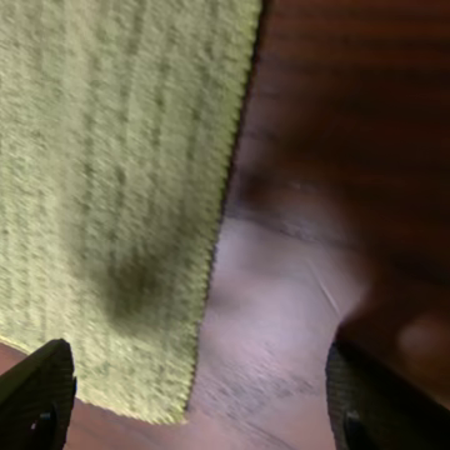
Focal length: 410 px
How deep is the yellow-green terry cloth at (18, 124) relative to the fingertips, in the gripper's pointing direction? I need it in cm.
=> 3.6
Tell me the horizontal and vertical moves to align the end effector with the yellow-green terry cloth. I need it in cm. Count right and up as positive.
=> (-4.7, 5.0)
